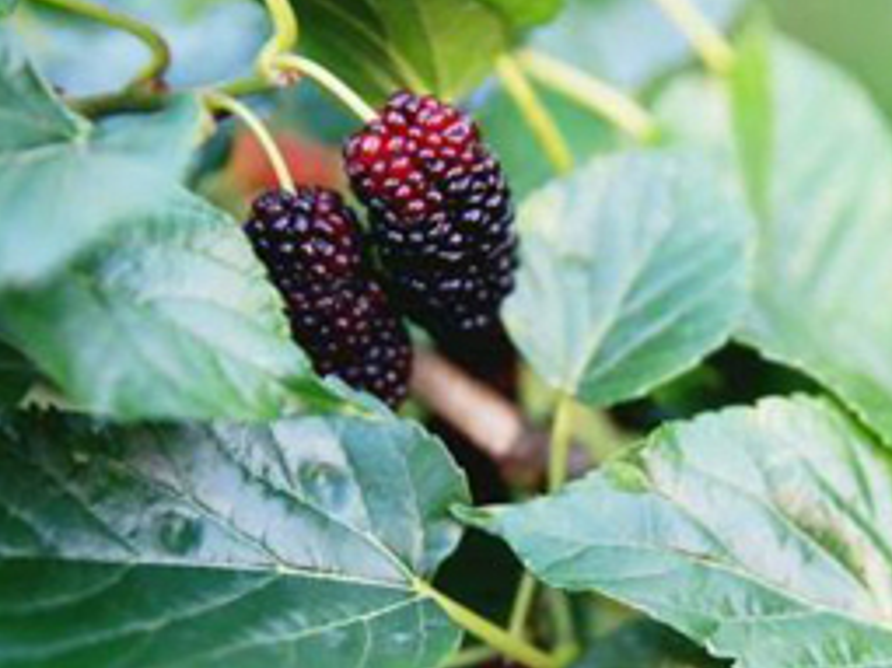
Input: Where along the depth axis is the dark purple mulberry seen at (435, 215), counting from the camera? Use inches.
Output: Somewhere near 10.1 inches.
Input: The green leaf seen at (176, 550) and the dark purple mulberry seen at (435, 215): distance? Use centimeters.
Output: Best guess: 4.1 centimeters.
